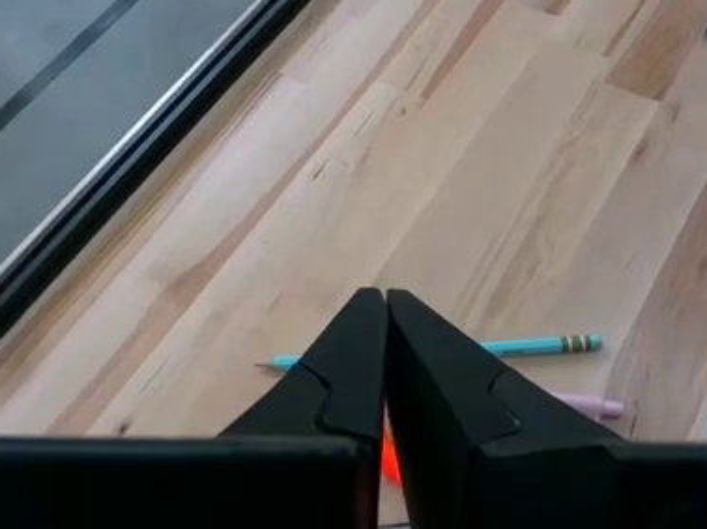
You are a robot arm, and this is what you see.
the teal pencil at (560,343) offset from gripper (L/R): right 11 cm
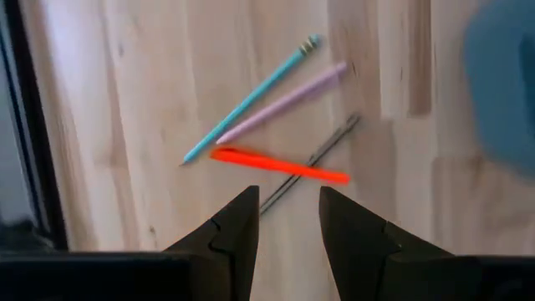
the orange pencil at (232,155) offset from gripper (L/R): left 5 cm
